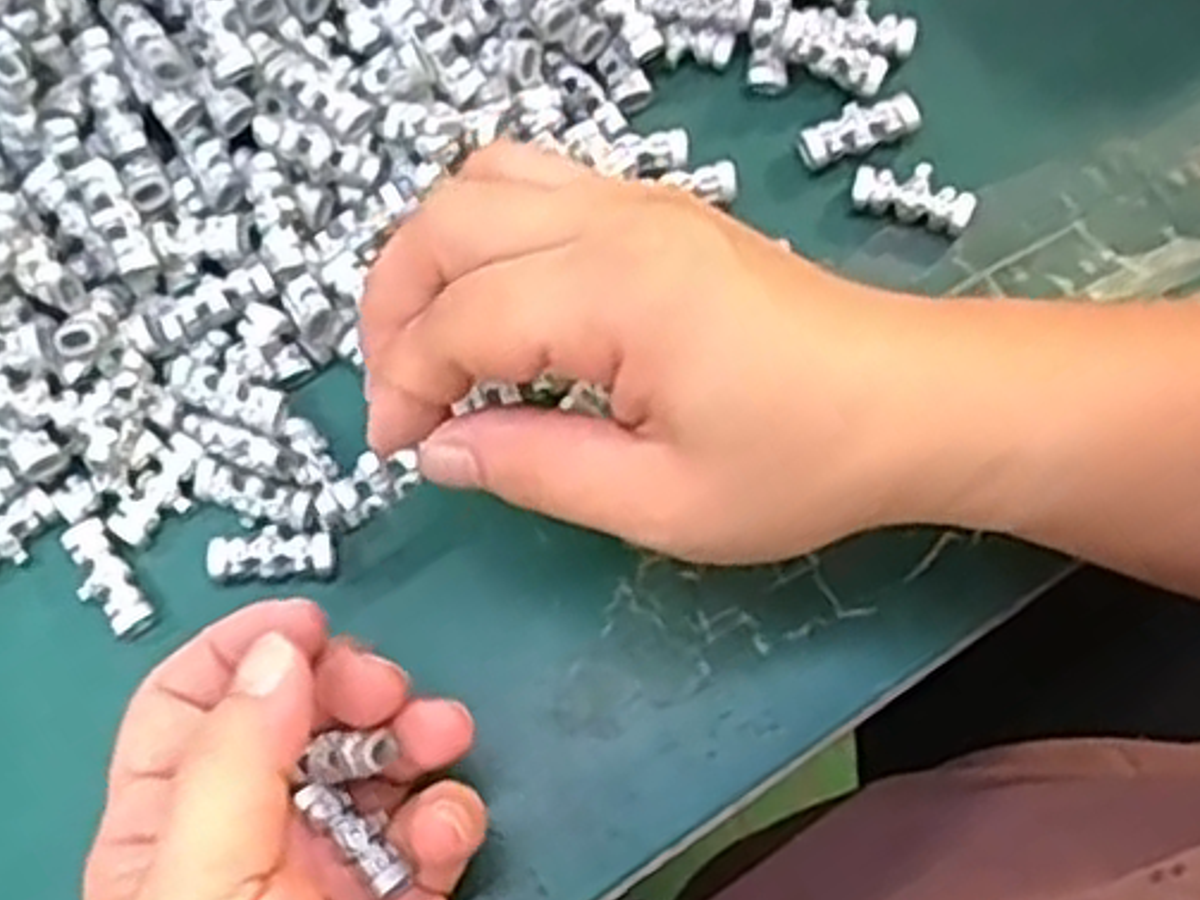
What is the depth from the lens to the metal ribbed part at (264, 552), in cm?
32.7
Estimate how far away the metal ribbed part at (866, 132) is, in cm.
34.7
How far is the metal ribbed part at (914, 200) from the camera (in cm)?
34.4
